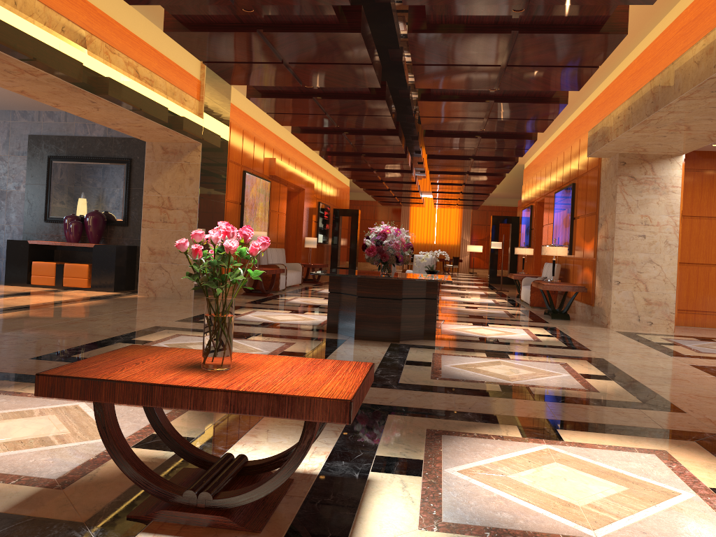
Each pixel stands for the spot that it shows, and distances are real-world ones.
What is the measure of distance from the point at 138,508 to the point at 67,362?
306cm

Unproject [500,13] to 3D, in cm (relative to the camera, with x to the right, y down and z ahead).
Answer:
(137, -222, 597)

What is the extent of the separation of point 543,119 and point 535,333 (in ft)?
11.7

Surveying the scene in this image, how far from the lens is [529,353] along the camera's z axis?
6.75 m

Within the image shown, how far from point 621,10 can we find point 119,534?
20.2ft

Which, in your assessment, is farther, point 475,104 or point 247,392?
point 475,104

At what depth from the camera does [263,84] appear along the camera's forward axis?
28.7 feet

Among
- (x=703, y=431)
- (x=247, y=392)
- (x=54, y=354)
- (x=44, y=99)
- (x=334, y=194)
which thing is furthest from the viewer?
(x=334, y=194)

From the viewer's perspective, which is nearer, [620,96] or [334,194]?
[620,96]

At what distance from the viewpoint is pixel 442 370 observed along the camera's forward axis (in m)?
5.53

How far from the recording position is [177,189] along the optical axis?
10906mm

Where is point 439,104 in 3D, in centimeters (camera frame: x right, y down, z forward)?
(123, -210, 937)

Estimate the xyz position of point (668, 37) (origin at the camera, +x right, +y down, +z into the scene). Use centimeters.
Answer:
(382, -254, 762)

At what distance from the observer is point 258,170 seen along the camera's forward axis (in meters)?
14.4

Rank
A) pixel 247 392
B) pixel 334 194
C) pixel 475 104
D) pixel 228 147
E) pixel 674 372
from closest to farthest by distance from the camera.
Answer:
pixel 247 392 < pixel 674 372 < pixel 475 104 < pixel 228 147 < pixel 334 194

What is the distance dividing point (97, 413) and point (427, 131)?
10.4 metres

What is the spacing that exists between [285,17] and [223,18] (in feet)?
2.22

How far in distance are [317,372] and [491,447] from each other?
54.0 inches

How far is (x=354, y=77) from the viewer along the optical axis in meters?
8.14

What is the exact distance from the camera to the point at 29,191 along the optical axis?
40.8 ft

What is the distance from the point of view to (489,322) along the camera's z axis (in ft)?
31.5

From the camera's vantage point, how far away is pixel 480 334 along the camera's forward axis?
8118 mm

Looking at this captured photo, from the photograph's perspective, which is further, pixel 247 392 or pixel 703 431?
pixel 703 431
